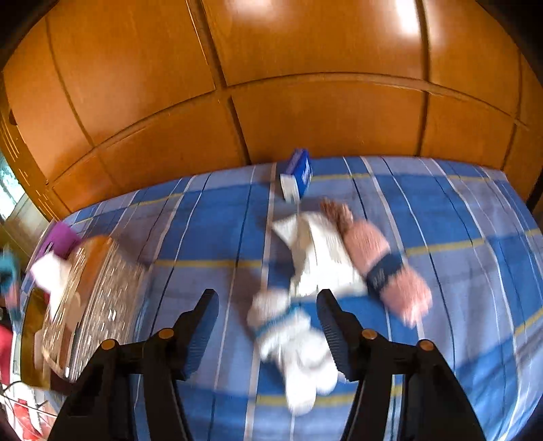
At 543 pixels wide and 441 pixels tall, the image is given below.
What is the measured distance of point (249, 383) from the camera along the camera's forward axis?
0.545 feet

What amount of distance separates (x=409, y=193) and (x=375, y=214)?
8.7 cm

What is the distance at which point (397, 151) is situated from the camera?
1.167ft

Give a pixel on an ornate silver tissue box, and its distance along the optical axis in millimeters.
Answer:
(98, 295), 160 millimeters

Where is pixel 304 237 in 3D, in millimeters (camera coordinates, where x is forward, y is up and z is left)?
(223, -1, -41)

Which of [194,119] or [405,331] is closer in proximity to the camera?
[405,331]

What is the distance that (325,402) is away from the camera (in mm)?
141

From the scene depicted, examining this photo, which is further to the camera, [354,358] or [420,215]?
[420,215]

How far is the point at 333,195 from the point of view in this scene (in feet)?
0.997

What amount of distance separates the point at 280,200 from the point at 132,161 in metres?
0.390

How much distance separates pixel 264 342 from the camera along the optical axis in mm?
160

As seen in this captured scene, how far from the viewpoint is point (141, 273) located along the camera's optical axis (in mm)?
232

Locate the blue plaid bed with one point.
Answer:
[475,271]

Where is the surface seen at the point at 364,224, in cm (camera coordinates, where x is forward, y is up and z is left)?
(21.4, 1.3, -10.8)

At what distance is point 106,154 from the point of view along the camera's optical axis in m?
0.388

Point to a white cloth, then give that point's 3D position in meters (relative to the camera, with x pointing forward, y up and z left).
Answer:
(319, 251), at (0.206, -0.015, -0.053)

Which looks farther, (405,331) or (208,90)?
(208,90)

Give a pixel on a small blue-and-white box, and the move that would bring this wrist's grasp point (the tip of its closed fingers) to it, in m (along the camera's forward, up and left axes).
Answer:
[299, 176], offset (0.149, 0.119, -0.043)

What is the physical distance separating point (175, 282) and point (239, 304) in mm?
97

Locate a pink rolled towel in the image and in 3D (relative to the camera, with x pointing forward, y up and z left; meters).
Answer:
(384,268), at (0.181, -0.031, -0.115)

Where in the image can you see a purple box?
(59, 237)

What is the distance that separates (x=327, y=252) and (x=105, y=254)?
0.243 metres

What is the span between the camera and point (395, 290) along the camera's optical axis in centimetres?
16.6
